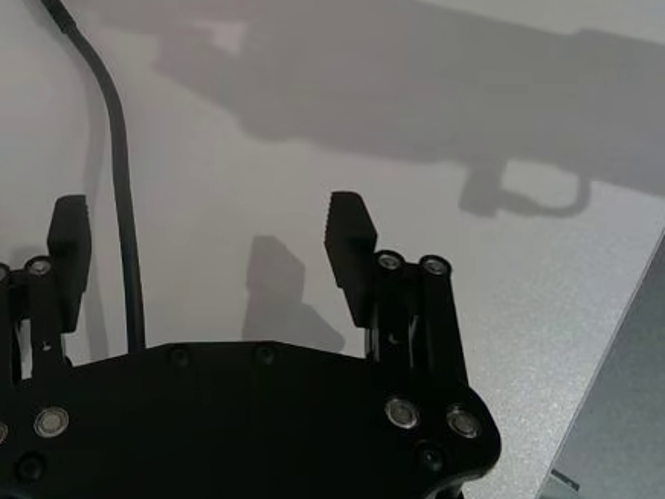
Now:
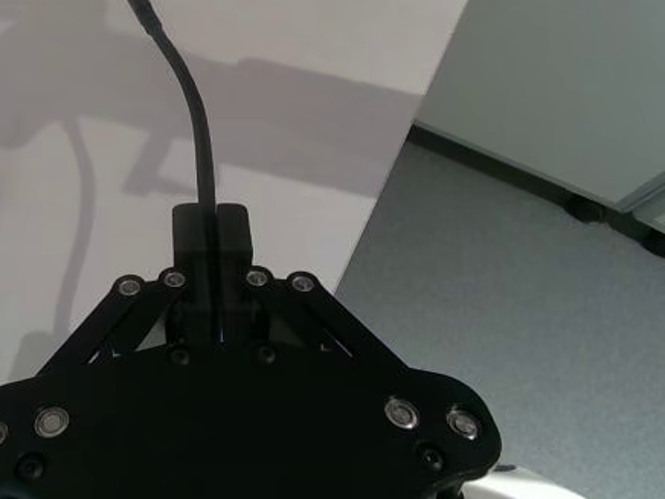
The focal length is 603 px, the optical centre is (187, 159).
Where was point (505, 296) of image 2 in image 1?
out of view
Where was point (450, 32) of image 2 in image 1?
out of view
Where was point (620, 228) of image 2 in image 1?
out of view
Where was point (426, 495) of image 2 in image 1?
on the gripper
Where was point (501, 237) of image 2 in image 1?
out of view
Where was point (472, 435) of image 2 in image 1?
on the gripper
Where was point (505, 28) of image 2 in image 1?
out of view
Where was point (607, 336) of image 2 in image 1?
out of view
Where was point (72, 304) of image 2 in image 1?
hidden
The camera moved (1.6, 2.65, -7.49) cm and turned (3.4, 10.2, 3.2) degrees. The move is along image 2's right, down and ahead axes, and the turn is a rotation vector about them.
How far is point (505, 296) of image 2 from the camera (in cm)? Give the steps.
Same point in image 1: out of view, so can't triangulate
Depth by eye ≈ 103.3 cm
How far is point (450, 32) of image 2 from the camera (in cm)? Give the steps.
Same point in image 1: out of view, so can't triangulate
Depth by eye ≈ 31.7 cm
